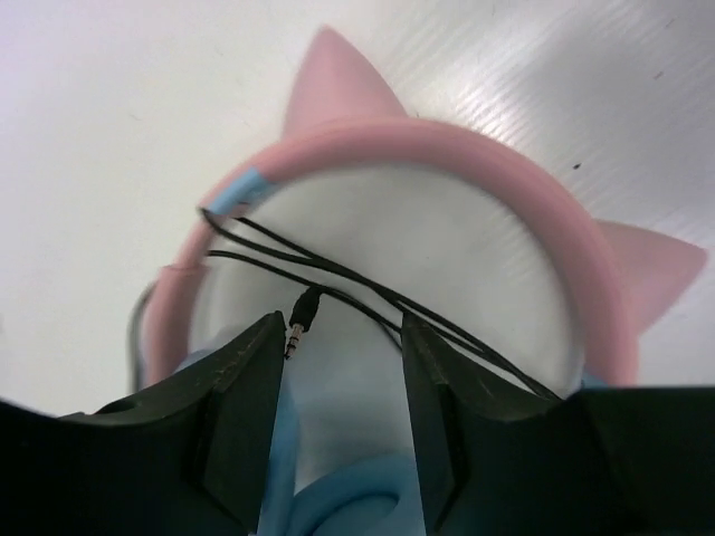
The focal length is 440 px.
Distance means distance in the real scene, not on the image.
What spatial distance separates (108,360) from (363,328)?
134 millimetres

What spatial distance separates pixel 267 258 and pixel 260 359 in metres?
0.085

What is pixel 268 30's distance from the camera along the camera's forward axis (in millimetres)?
173

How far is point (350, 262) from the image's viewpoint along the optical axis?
0.621 ft

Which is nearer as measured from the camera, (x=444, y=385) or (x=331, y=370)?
(x=444, y=385)

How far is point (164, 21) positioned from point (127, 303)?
0.419 ft

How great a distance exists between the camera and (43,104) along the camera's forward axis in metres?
0.196

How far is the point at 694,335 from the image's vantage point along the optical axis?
0.173 m

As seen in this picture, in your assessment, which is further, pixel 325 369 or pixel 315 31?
pixel 325 369

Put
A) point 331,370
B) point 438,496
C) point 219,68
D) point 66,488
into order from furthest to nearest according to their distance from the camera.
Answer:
1. point 331,370
2. point 219,68
3. point 438,496
4. point 66,488

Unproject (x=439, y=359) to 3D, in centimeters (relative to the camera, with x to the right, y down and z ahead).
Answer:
(1.8, 2.0, 9.9)

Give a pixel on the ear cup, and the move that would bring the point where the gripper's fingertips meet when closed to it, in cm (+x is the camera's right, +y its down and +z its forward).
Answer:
[336,491], offset (-0.4, 7.8, 3.8)

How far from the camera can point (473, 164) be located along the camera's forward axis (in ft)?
0.515

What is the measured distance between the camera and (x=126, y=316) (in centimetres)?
21.5

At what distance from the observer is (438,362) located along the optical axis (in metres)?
0.097

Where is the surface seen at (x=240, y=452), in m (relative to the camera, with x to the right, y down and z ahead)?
(-0.027, 0.041, 0.097)

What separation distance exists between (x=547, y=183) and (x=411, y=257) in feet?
0.196

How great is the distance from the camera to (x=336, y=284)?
0.192 metres
